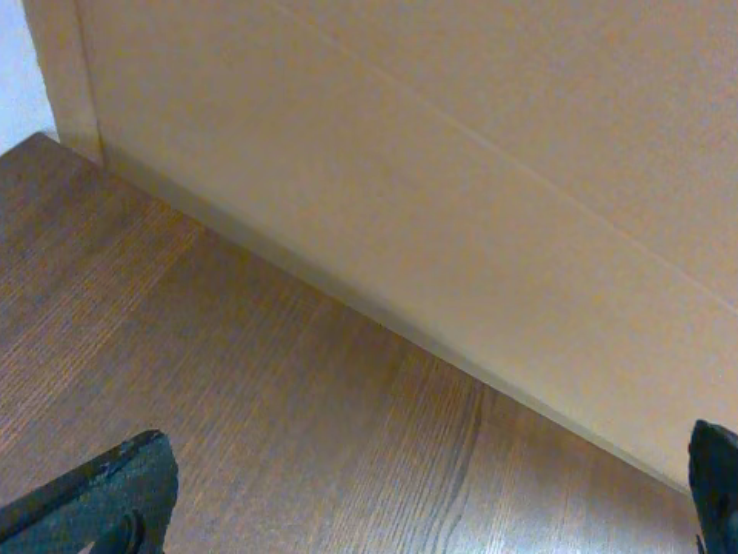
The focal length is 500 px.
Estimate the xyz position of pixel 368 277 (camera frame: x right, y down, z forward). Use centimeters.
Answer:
(0.0, 0.1, 42.8)

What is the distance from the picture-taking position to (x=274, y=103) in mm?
346

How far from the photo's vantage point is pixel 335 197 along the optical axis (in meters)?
0.380

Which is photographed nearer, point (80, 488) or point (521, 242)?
point (80, 488)

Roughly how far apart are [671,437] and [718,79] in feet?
0.996

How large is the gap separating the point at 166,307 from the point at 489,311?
0.795ft

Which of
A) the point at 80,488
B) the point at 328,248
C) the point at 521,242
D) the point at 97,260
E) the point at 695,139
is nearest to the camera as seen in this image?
the point at 80,488

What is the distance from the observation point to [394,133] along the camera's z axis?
0.318 m

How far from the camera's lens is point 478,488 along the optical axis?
371 mm

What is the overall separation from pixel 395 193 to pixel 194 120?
0.552 feet

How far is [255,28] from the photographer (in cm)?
31.3

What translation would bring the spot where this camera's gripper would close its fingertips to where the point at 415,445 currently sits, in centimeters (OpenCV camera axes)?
(2.8, 9.2, 28.0)

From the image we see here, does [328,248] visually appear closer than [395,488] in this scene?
No

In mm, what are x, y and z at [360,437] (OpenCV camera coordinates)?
(-5, 117, 365)

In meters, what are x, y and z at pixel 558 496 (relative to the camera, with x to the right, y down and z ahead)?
(0.152, 0.175, 0.386)

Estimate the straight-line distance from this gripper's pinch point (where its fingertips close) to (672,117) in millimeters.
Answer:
230

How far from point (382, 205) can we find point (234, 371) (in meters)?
0.159

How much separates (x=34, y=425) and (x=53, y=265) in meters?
0.111

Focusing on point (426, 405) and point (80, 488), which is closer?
point (80, 488)

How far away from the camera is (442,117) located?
0.295m

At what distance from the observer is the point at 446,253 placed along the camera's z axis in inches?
14.49

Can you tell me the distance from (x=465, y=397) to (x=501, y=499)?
0.266 feet

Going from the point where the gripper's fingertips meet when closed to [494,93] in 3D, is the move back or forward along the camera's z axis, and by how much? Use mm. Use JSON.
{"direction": "forward", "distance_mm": 175}

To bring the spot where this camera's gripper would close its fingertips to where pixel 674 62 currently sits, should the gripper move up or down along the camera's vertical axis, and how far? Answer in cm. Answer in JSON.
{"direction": "up", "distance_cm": 13.4}

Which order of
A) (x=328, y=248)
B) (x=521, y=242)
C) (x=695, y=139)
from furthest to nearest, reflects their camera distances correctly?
(x=328, y=248)
(x=521, y=242)
(x=695, y=139)

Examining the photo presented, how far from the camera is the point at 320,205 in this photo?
1.295ft

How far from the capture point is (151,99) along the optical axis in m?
0.396
